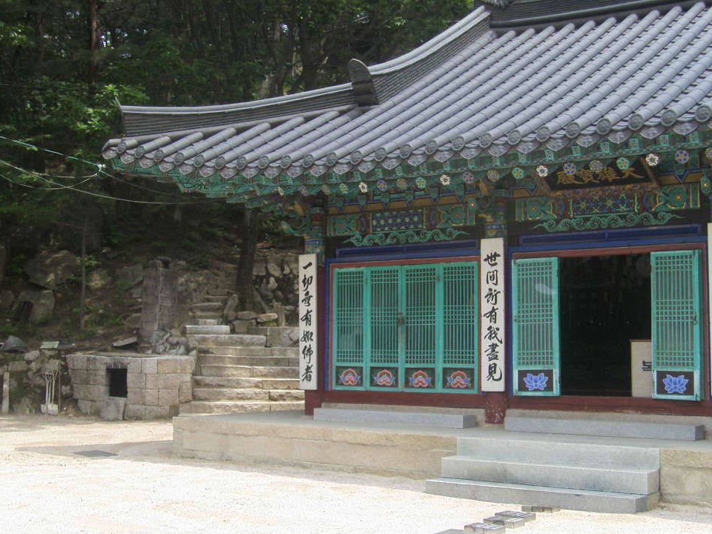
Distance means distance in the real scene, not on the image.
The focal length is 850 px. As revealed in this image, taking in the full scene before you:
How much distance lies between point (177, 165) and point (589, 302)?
324 inches

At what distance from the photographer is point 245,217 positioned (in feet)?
64.8

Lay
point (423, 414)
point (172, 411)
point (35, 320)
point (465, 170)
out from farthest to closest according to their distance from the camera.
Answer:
point (35, 320), point (172, 411), point (423, 414), point (465, 170)

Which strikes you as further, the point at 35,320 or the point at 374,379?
the point at 35,320

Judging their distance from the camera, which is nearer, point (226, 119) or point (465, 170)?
point (465, 170)

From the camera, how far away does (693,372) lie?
351 inches

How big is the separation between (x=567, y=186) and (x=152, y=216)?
16013 mm

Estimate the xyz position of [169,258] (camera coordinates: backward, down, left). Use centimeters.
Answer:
(-2097, -21, 462)

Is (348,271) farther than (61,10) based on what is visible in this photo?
No

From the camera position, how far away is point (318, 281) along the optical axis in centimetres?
1104

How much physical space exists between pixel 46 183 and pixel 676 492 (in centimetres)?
1526

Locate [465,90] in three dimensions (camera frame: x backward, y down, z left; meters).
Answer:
(-11.06, -2.27, -1.40)

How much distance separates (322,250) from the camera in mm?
11016

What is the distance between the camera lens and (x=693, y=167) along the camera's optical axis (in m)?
8.90

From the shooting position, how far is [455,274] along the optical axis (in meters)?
10.2

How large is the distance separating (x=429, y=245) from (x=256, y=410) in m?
6.71

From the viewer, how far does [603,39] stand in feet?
38.6

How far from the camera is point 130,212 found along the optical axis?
23572mm

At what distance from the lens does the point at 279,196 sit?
34.7 feet

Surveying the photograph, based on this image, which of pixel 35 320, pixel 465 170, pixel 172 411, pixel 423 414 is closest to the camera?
pixel 465 170

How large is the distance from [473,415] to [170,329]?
959cm

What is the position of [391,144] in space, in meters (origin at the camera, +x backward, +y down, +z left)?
(-9.15, -1.30, -0.38)

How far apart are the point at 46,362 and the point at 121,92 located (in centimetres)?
560
